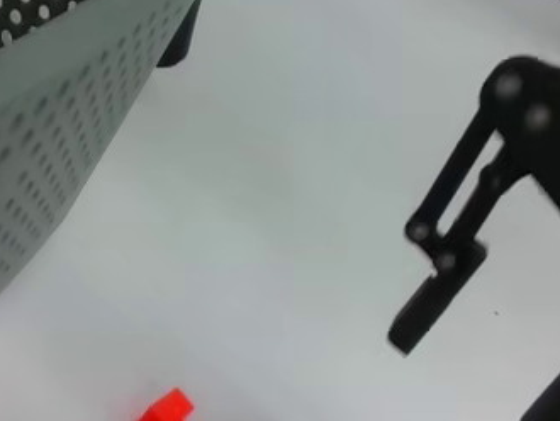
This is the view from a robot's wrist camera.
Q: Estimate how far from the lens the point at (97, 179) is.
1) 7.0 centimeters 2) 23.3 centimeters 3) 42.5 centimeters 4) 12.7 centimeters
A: 3
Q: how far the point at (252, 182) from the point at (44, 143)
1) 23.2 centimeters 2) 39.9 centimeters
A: 1
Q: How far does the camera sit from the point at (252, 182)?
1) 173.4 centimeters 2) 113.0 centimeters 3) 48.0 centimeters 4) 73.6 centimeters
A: 3
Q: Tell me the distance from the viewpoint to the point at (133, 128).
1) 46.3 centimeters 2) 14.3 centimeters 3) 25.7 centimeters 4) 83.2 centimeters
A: 1
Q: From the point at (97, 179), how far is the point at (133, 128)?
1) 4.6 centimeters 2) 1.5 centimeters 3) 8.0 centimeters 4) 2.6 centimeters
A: 1
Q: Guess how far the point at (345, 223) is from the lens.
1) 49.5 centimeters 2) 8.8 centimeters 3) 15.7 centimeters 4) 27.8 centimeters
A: 1
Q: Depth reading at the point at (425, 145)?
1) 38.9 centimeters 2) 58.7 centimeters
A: 2
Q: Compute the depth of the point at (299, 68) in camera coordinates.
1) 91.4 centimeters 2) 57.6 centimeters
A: 2
